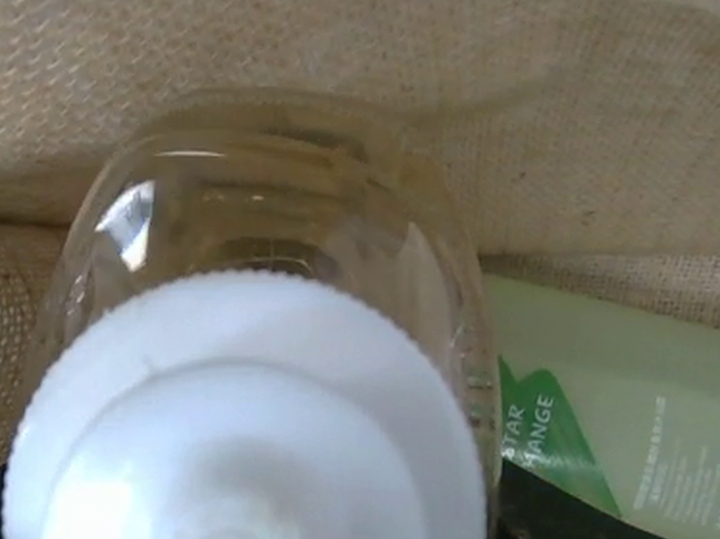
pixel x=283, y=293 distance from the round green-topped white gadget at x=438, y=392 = Not in view
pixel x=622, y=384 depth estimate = 21.5 centimeters
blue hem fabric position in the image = Not in this picture
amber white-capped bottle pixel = x=249, y=503
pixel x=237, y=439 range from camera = 6.7 centimeters
